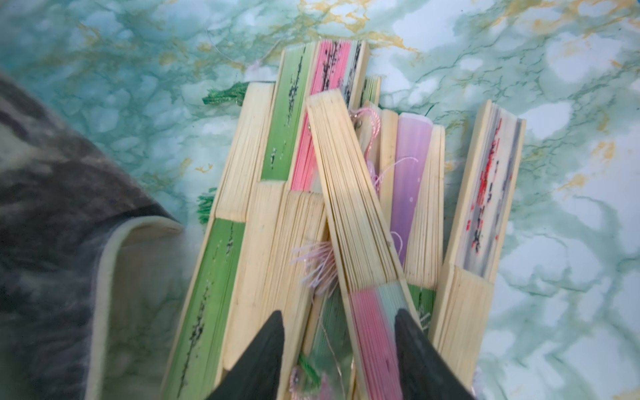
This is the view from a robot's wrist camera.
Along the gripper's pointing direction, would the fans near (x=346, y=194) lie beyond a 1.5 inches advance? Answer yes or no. Yes
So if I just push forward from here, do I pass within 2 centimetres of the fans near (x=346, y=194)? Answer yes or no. No
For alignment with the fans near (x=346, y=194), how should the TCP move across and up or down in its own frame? Right 0.3 inches; up 1.2 inches
